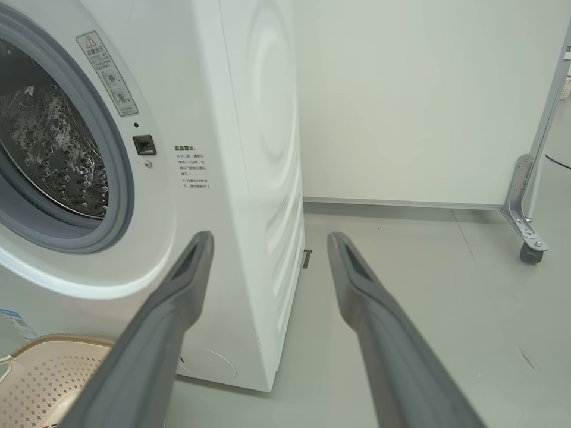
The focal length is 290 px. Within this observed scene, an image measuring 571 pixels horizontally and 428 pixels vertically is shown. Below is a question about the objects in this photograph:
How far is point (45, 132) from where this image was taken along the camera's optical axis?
0.467 metres

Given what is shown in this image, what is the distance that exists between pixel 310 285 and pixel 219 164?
56.3 cm

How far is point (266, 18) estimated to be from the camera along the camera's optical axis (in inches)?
16.78

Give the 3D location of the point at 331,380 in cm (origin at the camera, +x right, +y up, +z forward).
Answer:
(8.6, -32.0, 54.7)

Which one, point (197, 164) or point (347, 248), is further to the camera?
point (197, 164)

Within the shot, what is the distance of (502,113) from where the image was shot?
2.621ft

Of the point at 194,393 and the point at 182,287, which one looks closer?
the point at 182,287

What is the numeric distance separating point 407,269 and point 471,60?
0.534m

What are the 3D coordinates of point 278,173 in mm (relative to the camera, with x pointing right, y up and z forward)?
(-17, 71, 517)

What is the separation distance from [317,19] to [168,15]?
2.114 ft

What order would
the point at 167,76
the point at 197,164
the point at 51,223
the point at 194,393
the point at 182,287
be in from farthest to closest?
1. the point at 194,393
2. the point at 51,223
3. the point at 197,164
4. the point at 167,76
5. the point at 182,287

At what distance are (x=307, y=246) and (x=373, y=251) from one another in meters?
0.197

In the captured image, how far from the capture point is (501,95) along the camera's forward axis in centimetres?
78.0

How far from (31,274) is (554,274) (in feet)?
3.823

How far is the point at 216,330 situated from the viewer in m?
0.426

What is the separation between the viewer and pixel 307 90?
850mm

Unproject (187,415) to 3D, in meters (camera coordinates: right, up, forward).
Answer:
(-0.183, -0.373, 0.492)

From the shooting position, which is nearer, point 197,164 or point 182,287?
point 182,287

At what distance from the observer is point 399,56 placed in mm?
775

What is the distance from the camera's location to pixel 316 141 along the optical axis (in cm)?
91.9

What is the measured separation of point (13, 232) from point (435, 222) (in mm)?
1104

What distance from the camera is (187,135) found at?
277 mm

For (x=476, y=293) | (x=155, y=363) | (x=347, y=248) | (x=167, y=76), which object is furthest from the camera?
(x=476, y=293)
